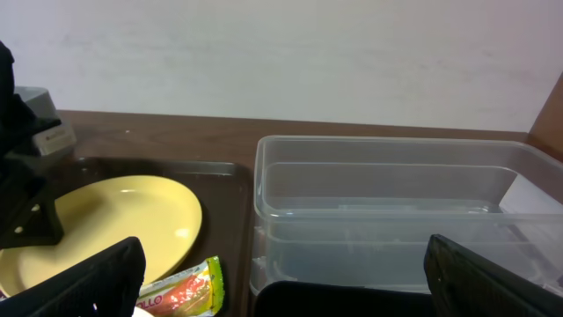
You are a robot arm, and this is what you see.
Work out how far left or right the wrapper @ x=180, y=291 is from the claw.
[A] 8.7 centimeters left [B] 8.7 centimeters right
A
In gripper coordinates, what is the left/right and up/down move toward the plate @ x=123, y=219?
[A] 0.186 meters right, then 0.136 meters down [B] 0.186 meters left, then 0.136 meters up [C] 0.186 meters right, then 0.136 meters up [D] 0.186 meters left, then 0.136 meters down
D
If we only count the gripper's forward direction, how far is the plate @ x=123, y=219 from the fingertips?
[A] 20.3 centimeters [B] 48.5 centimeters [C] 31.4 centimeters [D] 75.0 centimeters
A
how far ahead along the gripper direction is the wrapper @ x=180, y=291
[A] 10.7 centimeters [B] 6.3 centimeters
A
